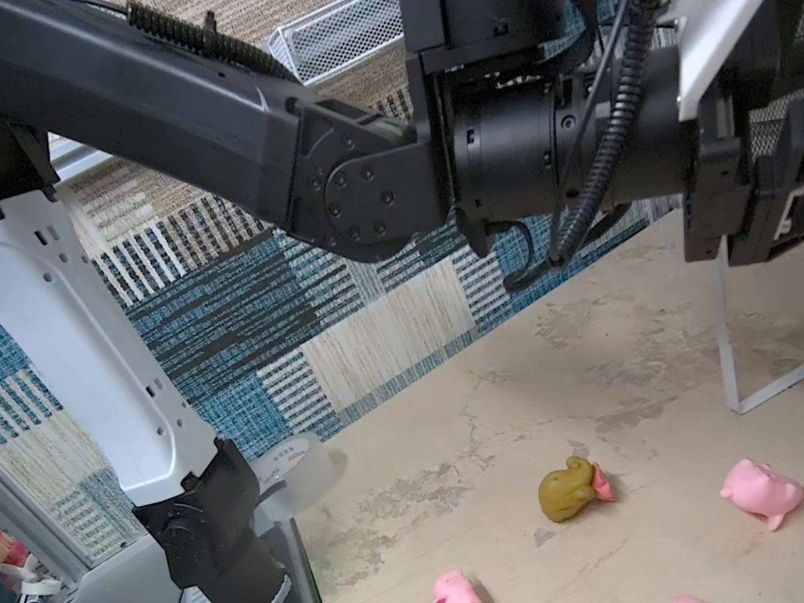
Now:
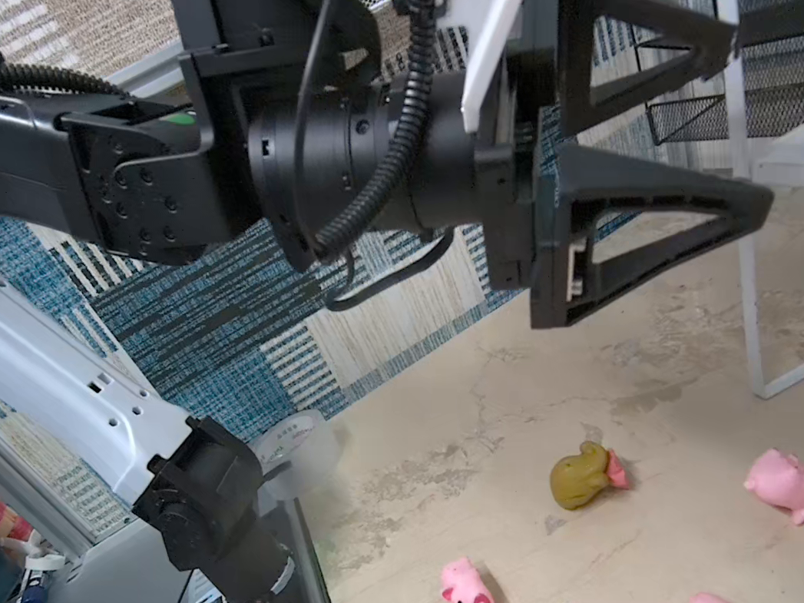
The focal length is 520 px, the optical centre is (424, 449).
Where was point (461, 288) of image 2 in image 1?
[451, 315]
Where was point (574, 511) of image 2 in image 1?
[562, 524]
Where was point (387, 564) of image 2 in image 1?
[382, 580]
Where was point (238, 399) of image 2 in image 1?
[235, 424]
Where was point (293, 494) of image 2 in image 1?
[289, 514]
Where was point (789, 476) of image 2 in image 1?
[762, 484]
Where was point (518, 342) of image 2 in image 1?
[508, 364]
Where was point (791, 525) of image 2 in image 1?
[766, 531]
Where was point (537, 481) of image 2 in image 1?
[526, 495]
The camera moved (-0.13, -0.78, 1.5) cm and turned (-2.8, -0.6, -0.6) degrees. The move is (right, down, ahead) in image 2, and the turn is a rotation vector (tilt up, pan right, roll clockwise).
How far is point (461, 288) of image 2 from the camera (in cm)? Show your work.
In image 1: (451, 315)
Lens distortion: small, but non-square pixels can throw off triangulation
Estimated depth: about 77.1 cm
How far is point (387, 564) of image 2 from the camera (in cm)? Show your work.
In image 1: (382, 580)
Lens distortion: small, but non-square pixels can throw off triangulation
Estimated depth: about 43.3 cm
